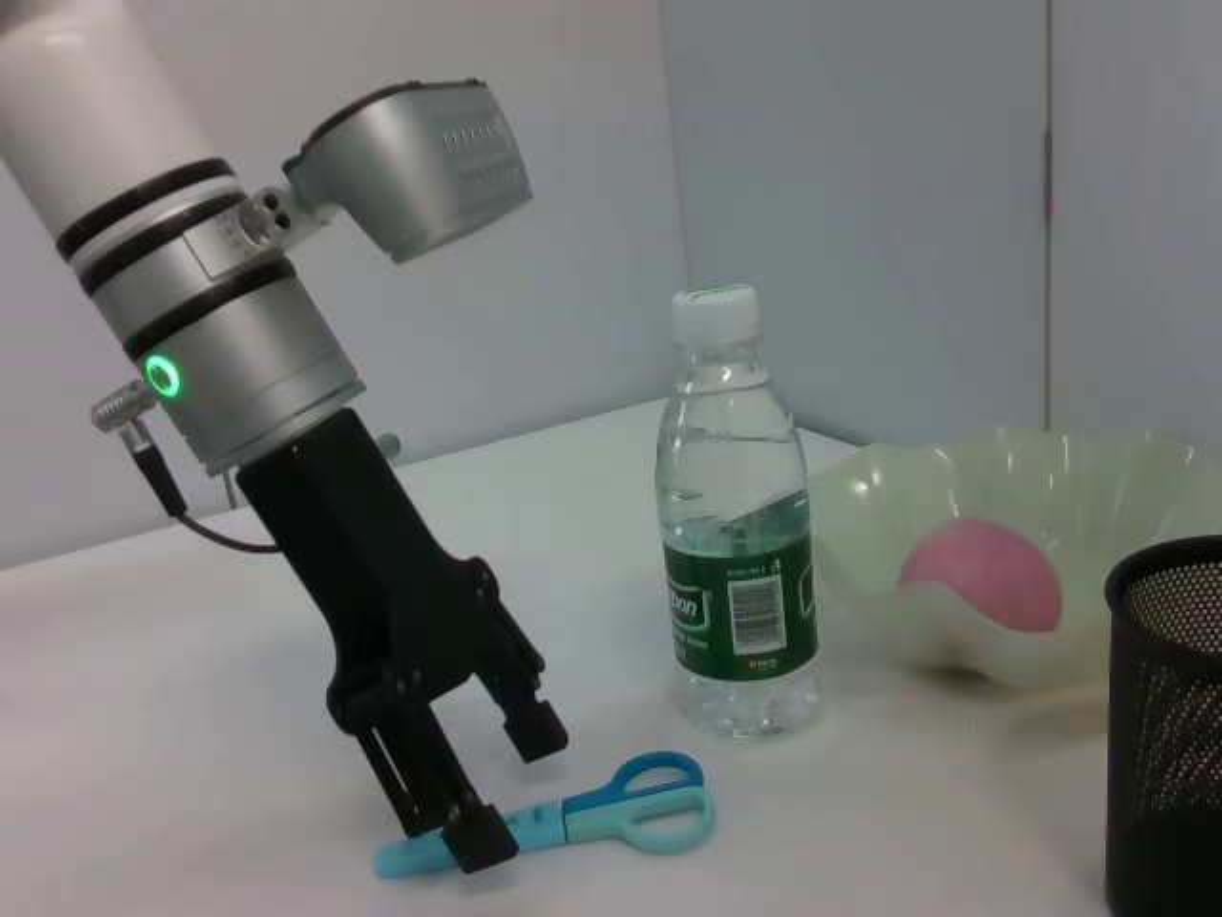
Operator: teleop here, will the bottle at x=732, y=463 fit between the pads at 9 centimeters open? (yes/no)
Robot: yes
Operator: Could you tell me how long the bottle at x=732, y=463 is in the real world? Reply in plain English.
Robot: My estimate is 17.9 centimeters.
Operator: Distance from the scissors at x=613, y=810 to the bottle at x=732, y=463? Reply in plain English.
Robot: About 13.4 centimeters.
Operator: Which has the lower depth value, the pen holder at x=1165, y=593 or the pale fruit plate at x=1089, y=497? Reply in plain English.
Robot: The pen holder, by the look of it.
